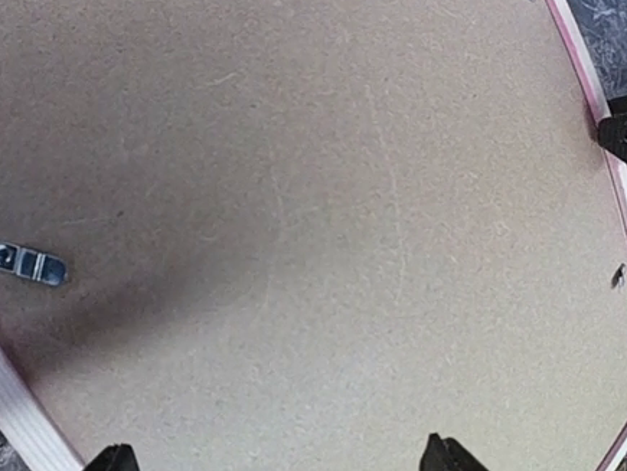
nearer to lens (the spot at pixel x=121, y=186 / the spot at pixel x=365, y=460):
spot at pixel x=121, y=186
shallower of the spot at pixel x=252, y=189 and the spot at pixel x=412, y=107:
spot at pixel x=252, y=189
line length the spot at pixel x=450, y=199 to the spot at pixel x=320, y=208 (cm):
6
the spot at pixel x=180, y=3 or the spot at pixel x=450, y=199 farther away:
spot at pixel x=450, y=199
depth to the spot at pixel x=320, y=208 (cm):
17
